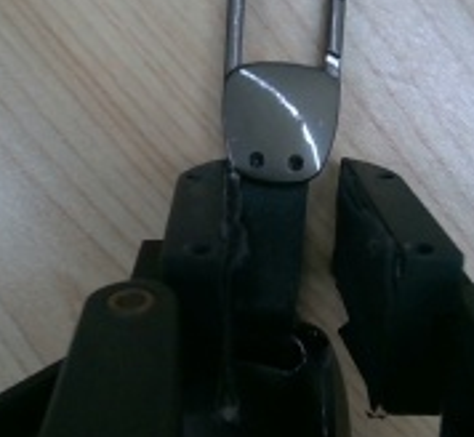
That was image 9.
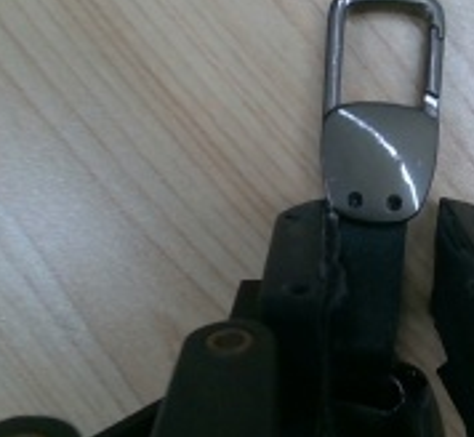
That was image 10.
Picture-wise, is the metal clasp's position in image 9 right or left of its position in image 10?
Left.

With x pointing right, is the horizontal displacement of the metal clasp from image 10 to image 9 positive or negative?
Negative.

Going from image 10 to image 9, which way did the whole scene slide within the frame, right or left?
Left.

